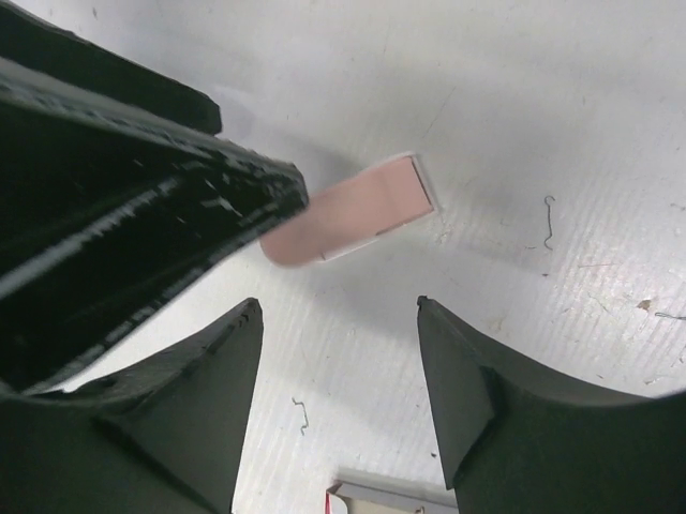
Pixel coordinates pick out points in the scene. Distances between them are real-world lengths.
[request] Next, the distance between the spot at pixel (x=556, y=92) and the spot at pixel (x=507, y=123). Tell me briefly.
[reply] 2.0 cm or so.
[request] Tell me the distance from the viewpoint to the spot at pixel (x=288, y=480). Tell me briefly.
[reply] 21.5 cm, roughly.
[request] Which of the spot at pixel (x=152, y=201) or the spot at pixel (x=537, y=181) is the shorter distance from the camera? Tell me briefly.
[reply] Should be the spot at pixel (x=152, y=201).
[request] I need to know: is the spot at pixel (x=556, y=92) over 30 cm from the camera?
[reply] No
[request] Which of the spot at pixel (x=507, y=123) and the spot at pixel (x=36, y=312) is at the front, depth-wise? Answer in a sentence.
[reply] The spot at pixel (x=36, y=312) is closer.
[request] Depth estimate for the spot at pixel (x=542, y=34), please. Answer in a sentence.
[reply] The spot at pixel (x=542, y=34) sits about 15.6 cm away.
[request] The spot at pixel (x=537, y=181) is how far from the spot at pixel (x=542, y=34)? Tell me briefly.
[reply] approx 5.5 cm
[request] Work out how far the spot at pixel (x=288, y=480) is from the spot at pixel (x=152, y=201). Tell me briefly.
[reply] Looks like 17.8 cm.
